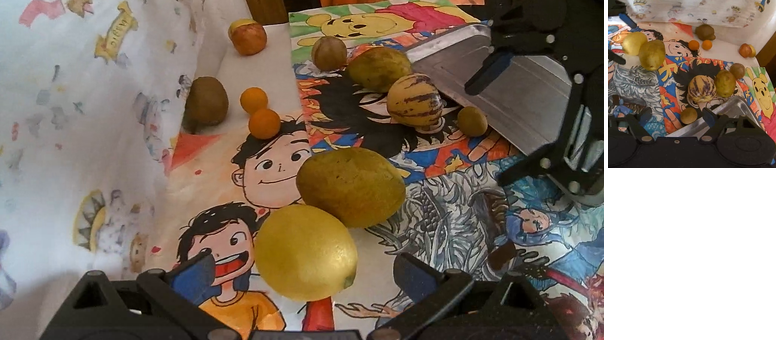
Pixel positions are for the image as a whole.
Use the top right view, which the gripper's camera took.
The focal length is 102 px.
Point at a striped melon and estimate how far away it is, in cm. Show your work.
Location: (701, 90)
Opposite edges: (687, 90), (716, 88)
Size in pixels = sqrt((716 - 687)^2 + (90 - 88)^2) = 29 px
Actual size ≈ 5.1 cm
Distance = focal length * actual size / size in pixels = 102 * 5.1 / 29 = 17.9 cm
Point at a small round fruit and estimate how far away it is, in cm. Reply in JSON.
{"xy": [689, 115], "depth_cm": 15.7}
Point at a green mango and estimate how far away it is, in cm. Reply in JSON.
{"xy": [725, 83], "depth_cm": 18.8}
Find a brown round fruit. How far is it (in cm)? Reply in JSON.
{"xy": [737, 70], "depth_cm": 25.1}
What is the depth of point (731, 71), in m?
0.268
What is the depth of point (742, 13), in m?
0.241
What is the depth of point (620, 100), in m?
0.153
